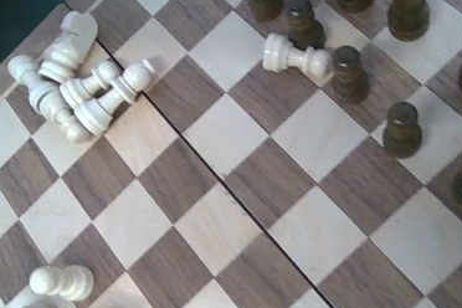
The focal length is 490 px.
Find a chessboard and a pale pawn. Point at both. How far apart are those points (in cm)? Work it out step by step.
Chessboard: at (241, 216), depth ≈ 20.6 cm
Pale pawn: at (71, 283), depth ≈ 21.1 cm
Offset in the image plane ≈ 8.0 cm
Depth offset = 21.1 − 20.6 = 0.5 cm
Total distance = √(offset in the image plane² + depth offset²) = √(8.0² + 0.5²) = 8.0 cm
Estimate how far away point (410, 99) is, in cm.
19.8
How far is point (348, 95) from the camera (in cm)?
19.8
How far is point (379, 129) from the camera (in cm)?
19.8
